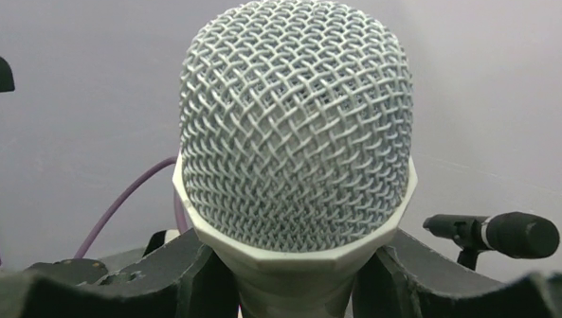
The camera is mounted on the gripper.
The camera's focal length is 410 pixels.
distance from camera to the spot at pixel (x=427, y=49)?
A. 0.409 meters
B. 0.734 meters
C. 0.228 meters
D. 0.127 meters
B. 0.734 meters
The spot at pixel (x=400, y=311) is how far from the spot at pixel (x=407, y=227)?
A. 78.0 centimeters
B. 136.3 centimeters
A. 78.0 centimeters
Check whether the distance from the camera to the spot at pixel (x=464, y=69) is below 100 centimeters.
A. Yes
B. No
A. Yes
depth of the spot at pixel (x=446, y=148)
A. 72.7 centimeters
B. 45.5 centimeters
A. 72.7 centimeters
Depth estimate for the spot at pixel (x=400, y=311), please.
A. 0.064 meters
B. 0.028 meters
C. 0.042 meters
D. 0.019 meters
A. 0.064 meters
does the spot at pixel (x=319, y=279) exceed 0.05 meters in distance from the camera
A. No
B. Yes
B. Yes
